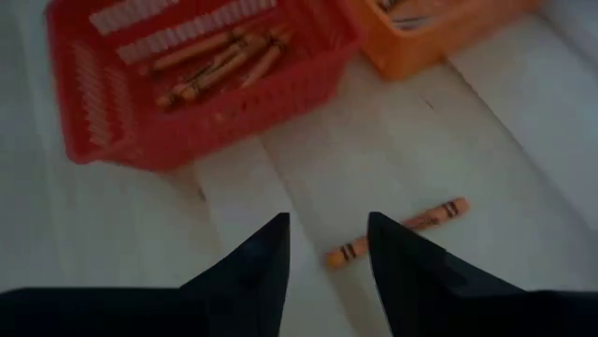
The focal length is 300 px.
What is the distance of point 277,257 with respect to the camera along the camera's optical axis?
0.07 metres

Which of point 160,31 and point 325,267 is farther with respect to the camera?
point 160,31

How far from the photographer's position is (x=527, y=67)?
198mm

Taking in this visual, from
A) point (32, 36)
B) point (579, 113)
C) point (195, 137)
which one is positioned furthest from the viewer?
point (32, 36)

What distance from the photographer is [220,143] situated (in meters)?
0.18

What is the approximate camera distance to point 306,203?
178 mm

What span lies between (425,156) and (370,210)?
0.05 m

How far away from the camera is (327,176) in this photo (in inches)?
7.21

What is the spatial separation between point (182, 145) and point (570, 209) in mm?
216

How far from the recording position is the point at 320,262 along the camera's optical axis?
0.17 m

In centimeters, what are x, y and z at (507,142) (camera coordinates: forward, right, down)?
(18.1, 12.4, -1.6)

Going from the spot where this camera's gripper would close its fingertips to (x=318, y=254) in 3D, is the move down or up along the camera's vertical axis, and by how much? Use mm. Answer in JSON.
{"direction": "down", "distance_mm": 28}

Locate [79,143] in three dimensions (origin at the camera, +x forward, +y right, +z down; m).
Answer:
(0.142, -0.105, -0.012)

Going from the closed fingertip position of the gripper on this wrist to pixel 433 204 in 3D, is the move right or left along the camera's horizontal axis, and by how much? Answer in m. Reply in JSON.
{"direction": "right", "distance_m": 0.064}

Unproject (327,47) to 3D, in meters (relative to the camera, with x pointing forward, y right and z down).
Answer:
(0.192, 0.016, -0.078)

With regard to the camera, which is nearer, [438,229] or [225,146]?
[438,229]

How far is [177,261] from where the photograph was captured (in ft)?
0.57

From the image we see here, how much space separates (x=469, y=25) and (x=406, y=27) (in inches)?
2.23

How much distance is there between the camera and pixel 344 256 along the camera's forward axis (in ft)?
0.54

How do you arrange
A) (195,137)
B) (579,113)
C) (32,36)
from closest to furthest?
(195,137)
(579,113)
(32,36)

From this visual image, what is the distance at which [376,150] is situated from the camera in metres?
0.19

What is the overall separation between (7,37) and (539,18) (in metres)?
0.41

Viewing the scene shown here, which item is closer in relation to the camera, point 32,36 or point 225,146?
point 225,146

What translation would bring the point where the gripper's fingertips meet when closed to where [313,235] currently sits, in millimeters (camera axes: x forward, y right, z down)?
(63, -4, 19)

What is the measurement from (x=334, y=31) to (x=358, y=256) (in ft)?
0.42

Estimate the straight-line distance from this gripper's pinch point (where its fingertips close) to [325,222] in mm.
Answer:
66

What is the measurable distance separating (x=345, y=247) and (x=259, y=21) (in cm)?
17.3
